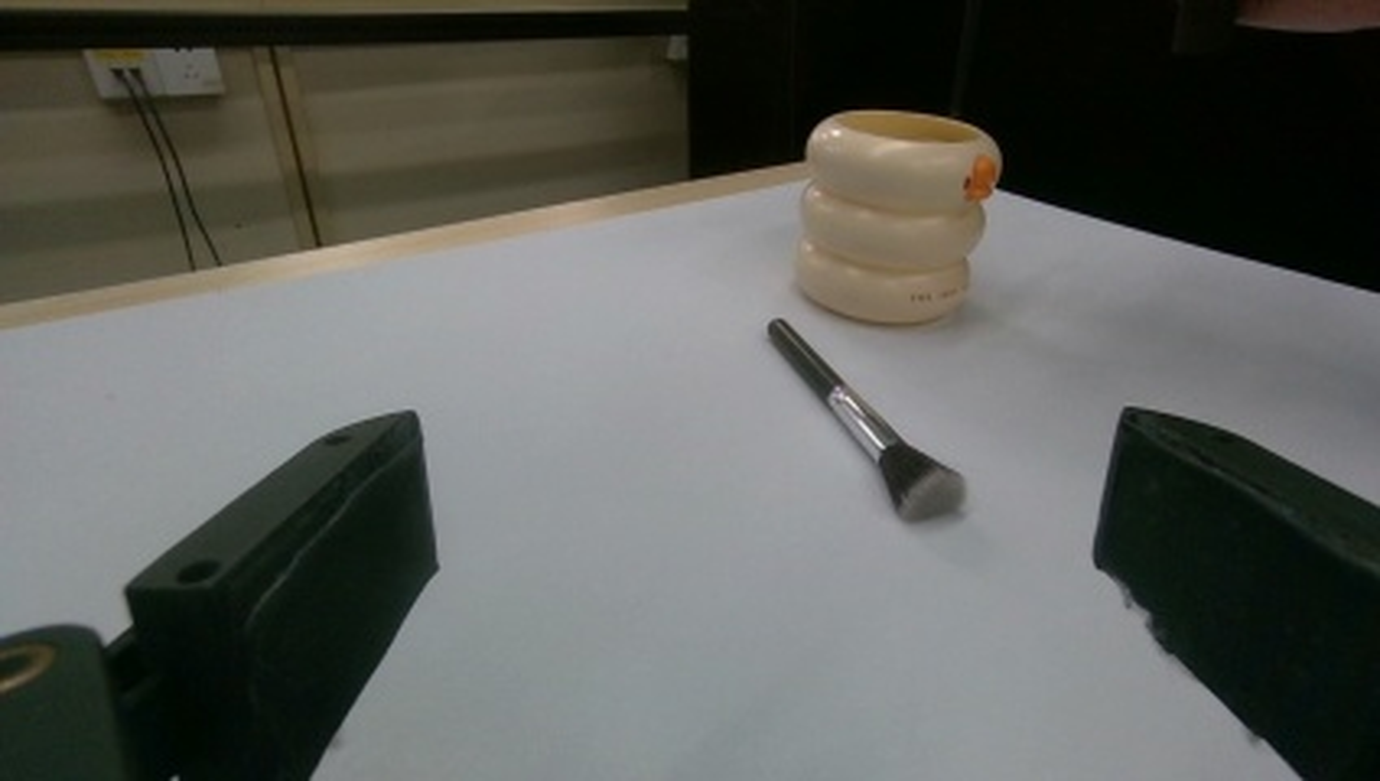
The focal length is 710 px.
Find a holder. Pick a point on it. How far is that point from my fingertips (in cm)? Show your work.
Where the fingertips would meet: pixel (750, 438), depth ≈ 11.4 cm
Holder: pixel (893, 213), depth ≈ 35.9 cm
Ahead = object depth - fingertip depth = 35.9 - 11.4 = 24.5 cm
Right of the fingertips ≈ 9.4 cm
Down from the fingertips ≈ -9.8 cm
Straight-line distance = sqrt(ahead^2 + right^2 + down^2) = sqrt(24.5^2 + 9.4^2 + (-9.8)^2) = 28.0 cm
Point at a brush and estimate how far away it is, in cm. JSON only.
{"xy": [864, 424], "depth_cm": 29.2}
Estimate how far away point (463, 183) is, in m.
1.592
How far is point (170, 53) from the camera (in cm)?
113.2
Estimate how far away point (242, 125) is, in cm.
125.5
